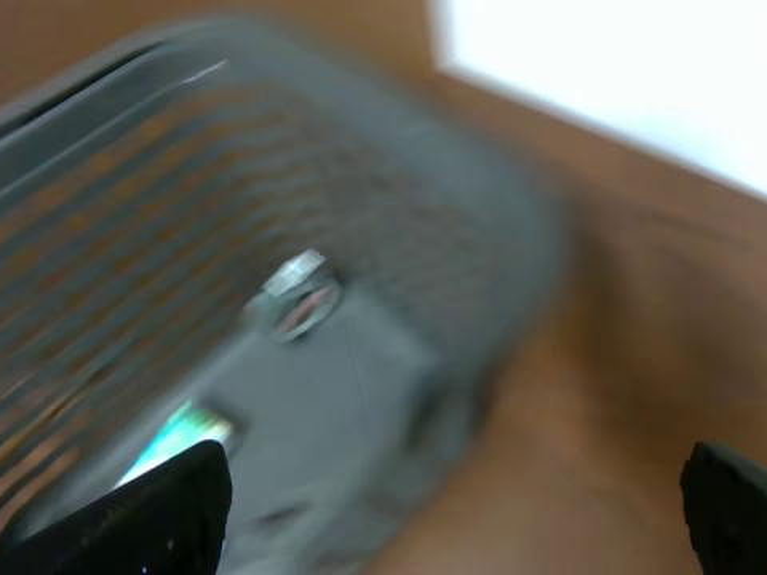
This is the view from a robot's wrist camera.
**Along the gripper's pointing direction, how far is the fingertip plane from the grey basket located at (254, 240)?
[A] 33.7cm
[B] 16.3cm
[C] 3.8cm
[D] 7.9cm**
[A]

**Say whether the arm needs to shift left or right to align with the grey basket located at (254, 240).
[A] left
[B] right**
[A]

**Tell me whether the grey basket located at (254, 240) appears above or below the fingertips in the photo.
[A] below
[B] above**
[B]

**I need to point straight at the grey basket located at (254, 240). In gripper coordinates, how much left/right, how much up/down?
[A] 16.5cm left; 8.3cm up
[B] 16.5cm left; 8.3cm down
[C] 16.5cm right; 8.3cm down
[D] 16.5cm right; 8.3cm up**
[B]

